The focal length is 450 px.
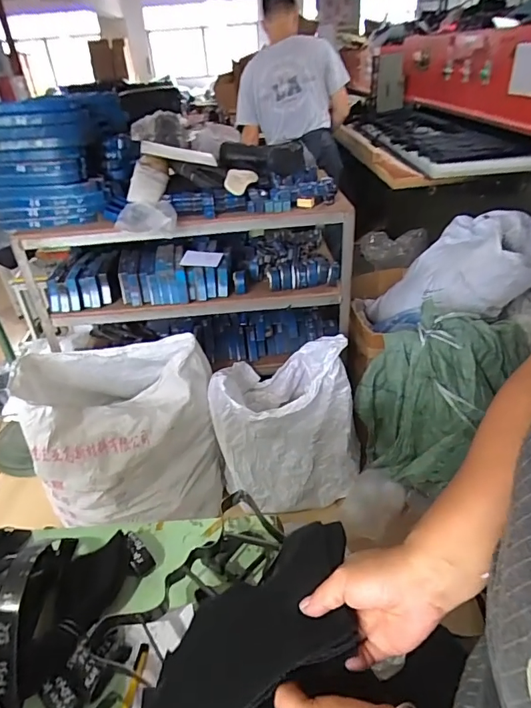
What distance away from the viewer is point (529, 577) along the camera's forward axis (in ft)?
0.72

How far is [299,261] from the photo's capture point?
5.855ft

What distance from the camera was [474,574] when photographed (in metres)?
0.35

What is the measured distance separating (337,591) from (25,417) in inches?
46.24

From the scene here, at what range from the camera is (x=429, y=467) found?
1.48 meters

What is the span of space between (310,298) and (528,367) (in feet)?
4.03

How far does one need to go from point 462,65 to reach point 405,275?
1.22 m

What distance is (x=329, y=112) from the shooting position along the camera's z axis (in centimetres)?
239.2

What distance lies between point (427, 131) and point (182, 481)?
1.84 meters

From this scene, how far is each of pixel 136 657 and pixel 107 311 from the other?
44.16 inches

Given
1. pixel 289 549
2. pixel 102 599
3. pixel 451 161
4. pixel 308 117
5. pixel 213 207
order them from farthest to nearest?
pixel 308 117 > pixel 451 161 > pixel 213 207 > pixel 102 599 > pixel 289 549

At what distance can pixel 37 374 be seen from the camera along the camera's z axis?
1.51m

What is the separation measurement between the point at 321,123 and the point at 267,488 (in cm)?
183.7

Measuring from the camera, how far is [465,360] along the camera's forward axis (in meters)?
1.41

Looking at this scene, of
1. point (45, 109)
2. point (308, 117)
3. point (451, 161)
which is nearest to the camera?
point (45, 109)

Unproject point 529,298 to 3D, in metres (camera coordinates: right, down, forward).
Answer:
(0.936, -0.198, 1.586)

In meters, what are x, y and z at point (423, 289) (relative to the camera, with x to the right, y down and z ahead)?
(0.632, -0.261, 1.791)

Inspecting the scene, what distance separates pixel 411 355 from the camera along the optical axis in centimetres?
154.1

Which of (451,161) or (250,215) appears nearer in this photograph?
(250,215)

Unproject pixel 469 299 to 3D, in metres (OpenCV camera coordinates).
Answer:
(0.746, -0.199, 1.636)

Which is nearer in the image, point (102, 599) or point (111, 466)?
point (102, 599)

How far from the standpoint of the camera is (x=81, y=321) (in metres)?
1.51

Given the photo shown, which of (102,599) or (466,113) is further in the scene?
(466,113)
